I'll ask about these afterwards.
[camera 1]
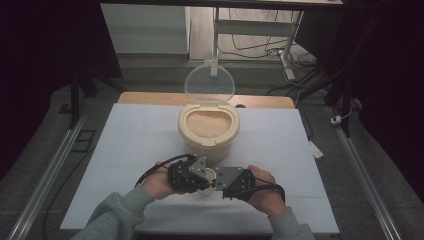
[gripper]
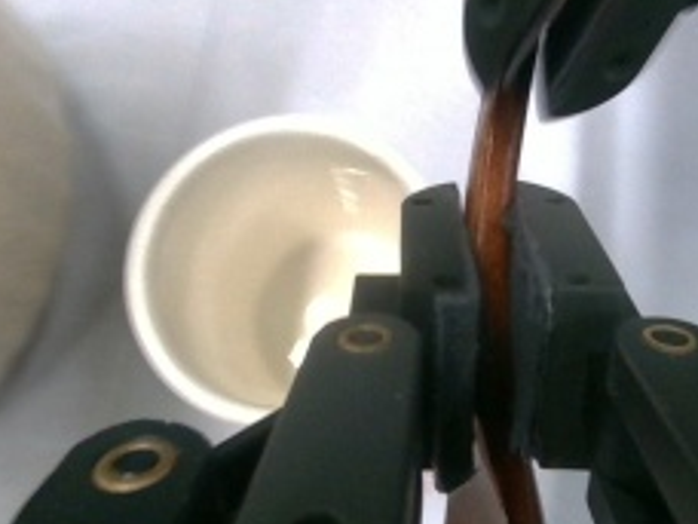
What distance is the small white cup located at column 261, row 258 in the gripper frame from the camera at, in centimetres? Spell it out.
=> eighteen centimetres
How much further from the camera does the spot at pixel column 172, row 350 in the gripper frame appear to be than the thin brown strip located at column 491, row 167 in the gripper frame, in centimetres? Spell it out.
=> five centimetres
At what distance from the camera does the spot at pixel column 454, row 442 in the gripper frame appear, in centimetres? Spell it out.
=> seven centimetres
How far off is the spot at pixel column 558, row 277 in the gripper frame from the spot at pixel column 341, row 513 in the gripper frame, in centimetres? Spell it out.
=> three centimetres
